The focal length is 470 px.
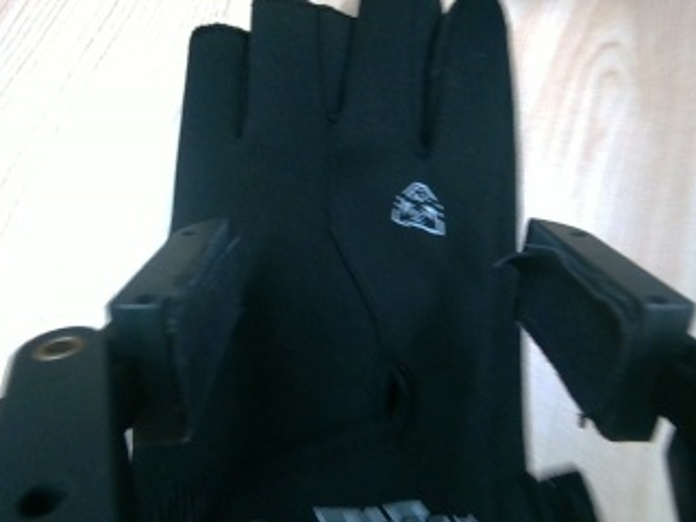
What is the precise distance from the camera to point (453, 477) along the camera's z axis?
114 millimetres

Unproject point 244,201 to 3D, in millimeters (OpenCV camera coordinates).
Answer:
(-32, -18, 144)

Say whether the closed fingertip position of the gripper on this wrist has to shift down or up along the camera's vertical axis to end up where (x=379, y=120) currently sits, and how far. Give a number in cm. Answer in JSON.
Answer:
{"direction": "up", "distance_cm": 5.0}

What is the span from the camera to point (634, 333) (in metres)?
0.070

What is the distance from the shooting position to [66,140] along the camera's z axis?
0.513ft

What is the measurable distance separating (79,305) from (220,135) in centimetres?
6.8

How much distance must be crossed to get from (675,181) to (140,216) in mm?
181

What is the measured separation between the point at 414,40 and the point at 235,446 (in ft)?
0.481

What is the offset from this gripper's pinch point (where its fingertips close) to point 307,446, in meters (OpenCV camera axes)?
(-0.020, 0.044, 0.005)

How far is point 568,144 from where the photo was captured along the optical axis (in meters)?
0.165

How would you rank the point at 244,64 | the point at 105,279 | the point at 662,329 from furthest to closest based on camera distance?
1. the point at 244,64
2. the point at 105,279
3. the point at 662,329

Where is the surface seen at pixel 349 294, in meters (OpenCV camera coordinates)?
(0.000, 0.010, 0.135)

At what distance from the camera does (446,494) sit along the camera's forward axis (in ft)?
0.369

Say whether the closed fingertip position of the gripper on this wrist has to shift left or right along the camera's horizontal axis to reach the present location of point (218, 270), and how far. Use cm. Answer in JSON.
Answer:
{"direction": "left", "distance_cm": 3.4}

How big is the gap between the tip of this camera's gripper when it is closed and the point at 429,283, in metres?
0.030

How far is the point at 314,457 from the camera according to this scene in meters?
0.115

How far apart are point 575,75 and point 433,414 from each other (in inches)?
5.38

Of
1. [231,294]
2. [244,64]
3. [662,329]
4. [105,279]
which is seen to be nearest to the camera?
[662,329]

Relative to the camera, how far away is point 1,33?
16.8 centimetres

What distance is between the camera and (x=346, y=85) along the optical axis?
0.165 meters

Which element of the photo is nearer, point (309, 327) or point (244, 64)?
point (309, 327)

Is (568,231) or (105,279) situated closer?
(568,231)

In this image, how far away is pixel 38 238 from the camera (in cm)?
14.6

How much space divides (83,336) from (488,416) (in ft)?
0.316

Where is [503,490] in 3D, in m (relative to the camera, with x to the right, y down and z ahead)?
(0.038, 0.056, 0.115)

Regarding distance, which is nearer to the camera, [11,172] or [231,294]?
[231,294]

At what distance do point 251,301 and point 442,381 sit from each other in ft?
0.184
